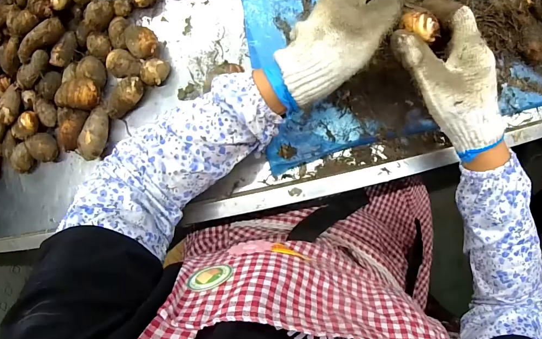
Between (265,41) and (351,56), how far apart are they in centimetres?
17.5

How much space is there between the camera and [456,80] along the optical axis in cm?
23.3

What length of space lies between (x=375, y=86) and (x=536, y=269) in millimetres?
275

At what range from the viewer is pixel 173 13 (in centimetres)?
41.4

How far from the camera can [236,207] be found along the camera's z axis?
374 mm

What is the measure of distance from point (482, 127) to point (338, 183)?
163 millimetres

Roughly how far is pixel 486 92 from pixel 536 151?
93.6cm

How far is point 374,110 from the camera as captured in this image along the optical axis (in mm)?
369

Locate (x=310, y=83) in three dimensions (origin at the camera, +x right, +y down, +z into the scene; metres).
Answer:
(0.030, -0.067, 0.257)

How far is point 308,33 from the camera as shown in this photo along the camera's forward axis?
0.828ft

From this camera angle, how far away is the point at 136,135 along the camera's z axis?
290 millimetres

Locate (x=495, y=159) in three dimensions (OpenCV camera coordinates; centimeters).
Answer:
(19.7, -0.6, 25.0)

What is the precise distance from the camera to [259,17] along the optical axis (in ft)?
1.284

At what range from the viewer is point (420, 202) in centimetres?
58.6

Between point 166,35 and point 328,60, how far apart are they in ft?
0.874

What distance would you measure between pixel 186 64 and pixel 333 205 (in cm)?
27.5

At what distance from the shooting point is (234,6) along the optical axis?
15.73 inches

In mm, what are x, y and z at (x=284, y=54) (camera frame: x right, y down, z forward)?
(9, -93, 263)
